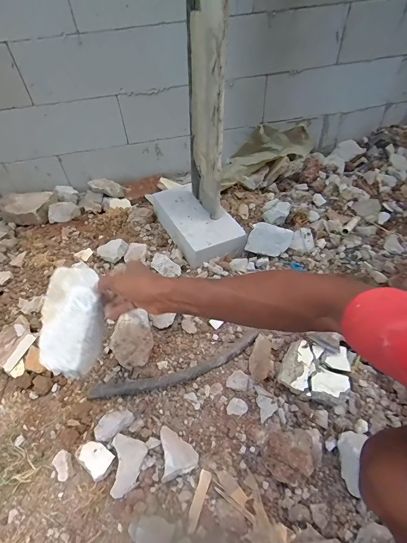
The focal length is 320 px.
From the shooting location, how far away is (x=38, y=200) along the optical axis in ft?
4.564

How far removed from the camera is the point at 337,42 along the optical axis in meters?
1.319

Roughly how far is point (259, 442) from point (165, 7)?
1.330 meters

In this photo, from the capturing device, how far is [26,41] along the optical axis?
109.7 centimetres

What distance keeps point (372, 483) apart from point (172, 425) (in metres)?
0.486

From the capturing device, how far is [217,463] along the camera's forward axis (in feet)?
2.321

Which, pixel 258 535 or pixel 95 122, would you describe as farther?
pixel 95 122

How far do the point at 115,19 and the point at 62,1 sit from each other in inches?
6.42

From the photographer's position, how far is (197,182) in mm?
1162

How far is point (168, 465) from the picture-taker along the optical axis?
66.3cm

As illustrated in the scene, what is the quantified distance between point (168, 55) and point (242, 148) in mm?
532

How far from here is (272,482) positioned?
67.5cm

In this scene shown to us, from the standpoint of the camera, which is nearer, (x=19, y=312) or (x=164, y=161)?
(x=19, y=312)

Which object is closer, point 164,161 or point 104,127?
point 104,127

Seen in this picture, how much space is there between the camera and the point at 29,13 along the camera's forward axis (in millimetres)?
1028

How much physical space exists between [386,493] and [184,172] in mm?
1404

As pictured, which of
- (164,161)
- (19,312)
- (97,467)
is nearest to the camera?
(97,467)

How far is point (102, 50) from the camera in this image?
45.29 inches

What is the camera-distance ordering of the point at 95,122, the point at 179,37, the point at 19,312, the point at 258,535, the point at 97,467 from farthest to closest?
1. the point at 95,122
2. the point at 179,37
3. the point at 19,312
4. the point at 97,467
5. the point at 258,535

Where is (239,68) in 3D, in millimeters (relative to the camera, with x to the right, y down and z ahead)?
(173, -968, 1538)

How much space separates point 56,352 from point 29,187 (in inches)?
46.33

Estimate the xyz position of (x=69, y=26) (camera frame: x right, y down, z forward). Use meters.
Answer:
(-0.445, -0.814, 1.069)

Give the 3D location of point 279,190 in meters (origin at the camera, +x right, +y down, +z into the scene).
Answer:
(0.351, -0.373, 1.478)
